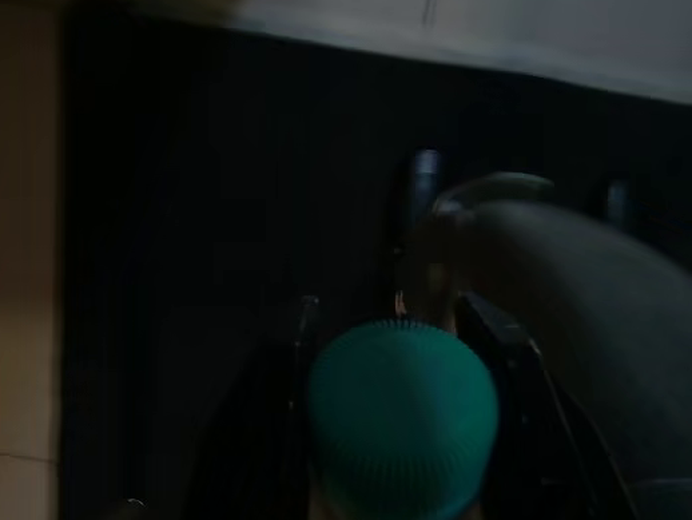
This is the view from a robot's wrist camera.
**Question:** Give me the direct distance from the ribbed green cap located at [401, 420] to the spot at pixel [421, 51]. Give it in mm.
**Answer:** 579 mm

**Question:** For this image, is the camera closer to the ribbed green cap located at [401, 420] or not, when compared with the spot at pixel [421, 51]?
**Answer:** yep

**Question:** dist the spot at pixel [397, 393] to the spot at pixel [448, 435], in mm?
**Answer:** 8 mm

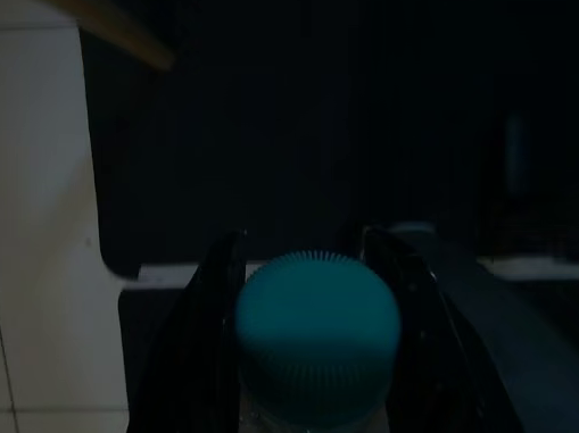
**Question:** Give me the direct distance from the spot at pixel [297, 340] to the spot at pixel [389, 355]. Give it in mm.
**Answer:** 14 mm

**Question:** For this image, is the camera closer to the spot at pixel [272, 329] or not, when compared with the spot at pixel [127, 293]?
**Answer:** yep

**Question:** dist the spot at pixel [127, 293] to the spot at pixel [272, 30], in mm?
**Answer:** 377 mm

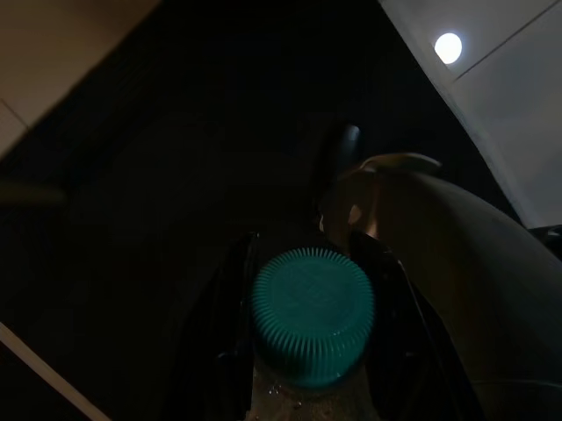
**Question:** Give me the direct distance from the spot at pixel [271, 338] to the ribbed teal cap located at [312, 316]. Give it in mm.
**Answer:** 9 mm

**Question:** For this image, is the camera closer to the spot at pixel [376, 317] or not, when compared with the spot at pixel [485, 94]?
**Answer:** yep

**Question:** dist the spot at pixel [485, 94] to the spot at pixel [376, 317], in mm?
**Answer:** 655 mm

